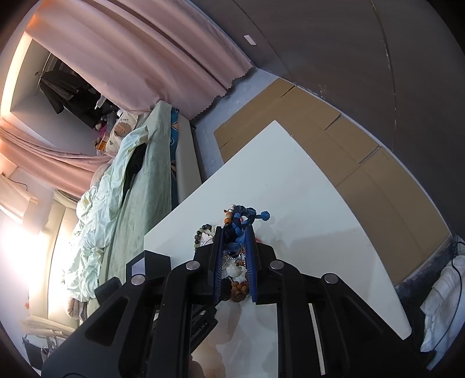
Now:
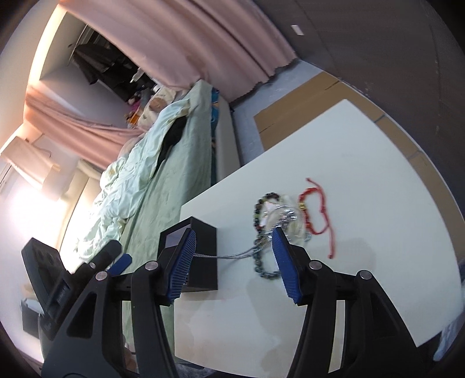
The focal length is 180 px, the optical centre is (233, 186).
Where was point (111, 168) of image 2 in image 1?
[84, 198]
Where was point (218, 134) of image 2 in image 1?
[178, 157]
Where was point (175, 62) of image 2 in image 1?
[135, 85]
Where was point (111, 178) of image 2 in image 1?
[86, 208]
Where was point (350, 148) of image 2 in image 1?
[273, 176]
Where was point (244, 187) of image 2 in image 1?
[187, 218]
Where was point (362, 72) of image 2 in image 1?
[314, 75]
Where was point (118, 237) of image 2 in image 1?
[99, 267]
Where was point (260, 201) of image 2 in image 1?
[198, 232]
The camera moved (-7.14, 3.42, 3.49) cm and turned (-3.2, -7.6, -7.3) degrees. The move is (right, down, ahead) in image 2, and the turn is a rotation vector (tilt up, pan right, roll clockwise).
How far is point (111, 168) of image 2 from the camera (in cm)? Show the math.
Match in image 1: (84, 198)
Lens distortion: too large to triangulate
Estimated depth ≈ 134.1 cm
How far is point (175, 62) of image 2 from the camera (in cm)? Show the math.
Match in image 1: (135, 85)
Lens distortion: too large to triangulate
Estimated depth ≈ 118.7 cm
